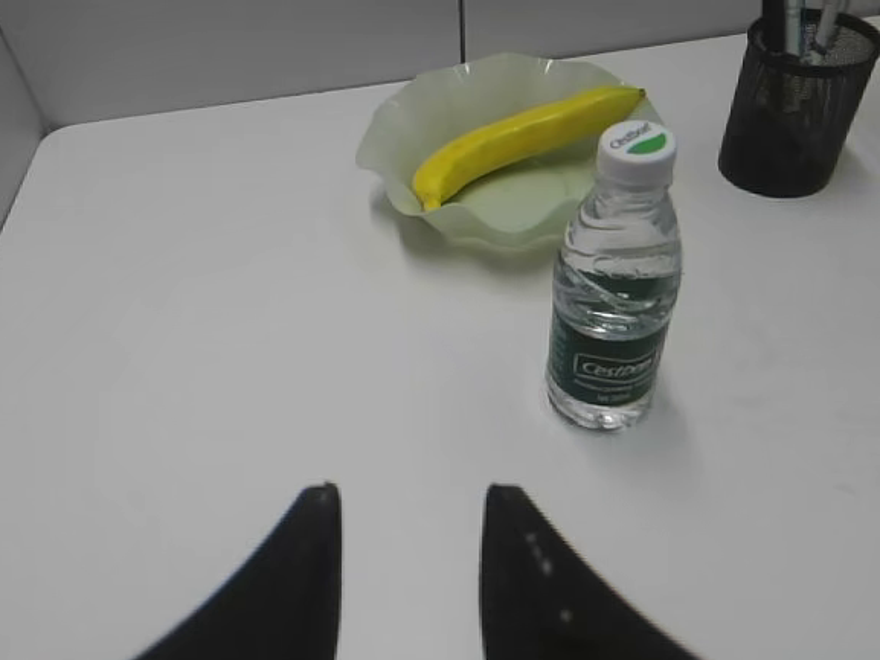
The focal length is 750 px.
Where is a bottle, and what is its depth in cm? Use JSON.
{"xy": [616, 267], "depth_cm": 33.0}
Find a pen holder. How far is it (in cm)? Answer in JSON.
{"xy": [793, 110], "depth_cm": 48.9}
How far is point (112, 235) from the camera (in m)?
0.584
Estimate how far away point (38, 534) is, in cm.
40.8
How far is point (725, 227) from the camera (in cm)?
51.7
